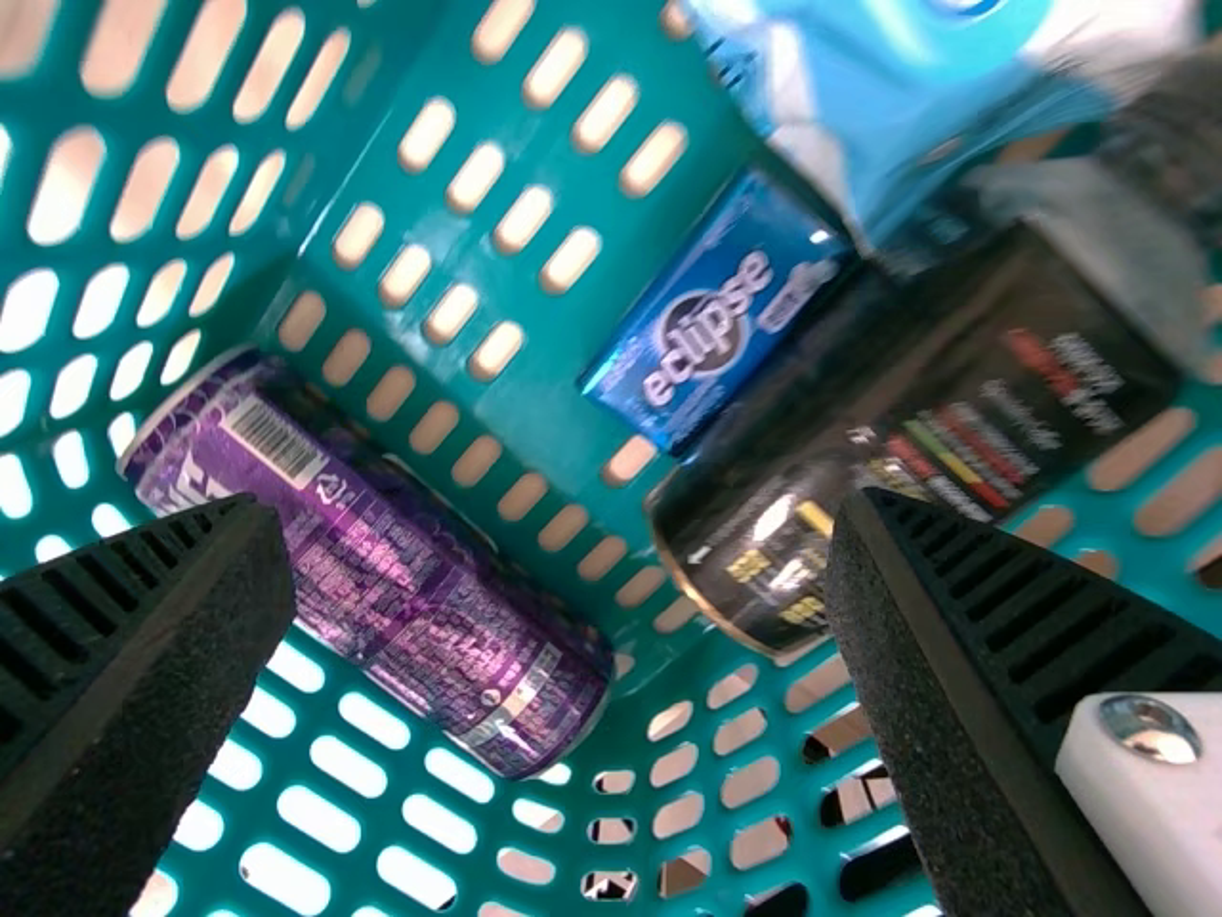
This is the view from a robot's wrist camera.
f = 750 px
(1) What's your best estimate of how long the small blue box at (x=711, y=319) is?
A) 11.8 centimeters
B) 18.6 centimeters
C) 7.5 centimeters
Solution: C
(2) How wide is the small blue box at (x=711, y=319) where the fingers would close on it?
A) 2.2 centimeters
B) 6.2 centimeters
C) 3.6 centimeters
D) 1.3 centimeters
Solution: C
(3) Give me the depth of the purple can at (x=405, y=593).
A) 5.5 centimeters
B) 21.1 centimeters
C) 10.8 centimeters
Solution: B
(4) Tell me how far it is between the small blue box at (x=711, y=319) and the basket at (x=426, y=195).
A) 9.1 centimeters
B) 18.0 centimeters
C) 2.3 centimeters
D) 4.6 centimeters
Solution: A
